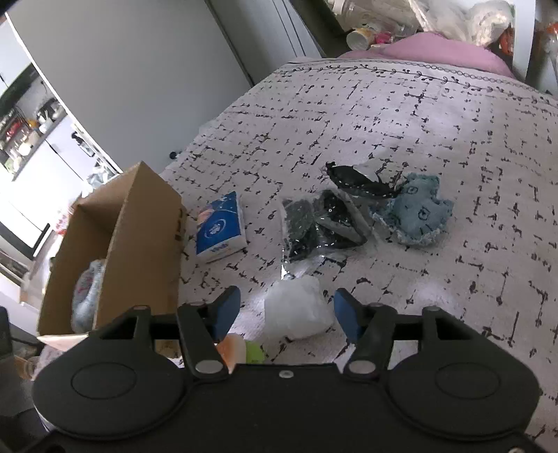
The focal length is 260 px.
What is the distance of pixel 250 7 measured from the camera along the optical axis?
909 mm

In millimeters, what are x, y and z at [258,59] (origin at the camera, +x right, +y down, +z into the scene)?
(-157, -952, 1223)

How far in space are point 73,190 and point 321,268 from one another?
2580mm

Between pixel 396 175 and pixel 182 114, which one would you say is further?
pixel 182 114

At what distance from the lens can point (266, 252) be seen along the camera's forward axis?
0.239 metres

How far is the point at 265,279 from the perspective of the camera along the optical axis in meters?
0.220

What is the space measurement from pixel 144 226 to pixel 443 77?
1.419 feet

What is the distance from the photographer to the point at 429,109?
0.853 feet

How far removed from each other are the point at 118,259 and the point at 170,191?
0.404ft

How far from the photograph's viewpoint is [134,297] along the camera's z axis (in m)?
0.191

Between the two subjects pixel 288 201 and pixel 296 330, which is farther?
pixel 288 201

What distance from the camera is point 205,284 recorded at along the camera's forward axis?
0.249m

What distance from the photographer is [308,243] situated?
0.659 feet

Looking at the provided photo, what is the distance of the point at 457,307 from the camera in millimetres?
133

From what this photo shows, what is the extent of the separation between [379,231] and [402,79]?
0.263 metres

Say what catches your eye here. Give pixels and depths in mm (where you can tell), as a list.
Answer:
- box [140, 237]: 221 mm
- pink pillow [435, 53]: 340 mm
- light blue plush [415, 214]: 178 mm
- white fluffy ball [296, 310]
- blue tissue pack [219, 227]: 251 mm

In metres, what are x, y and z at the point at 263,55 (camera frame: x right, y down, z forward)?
(-0.124, -0.939, 1.175)
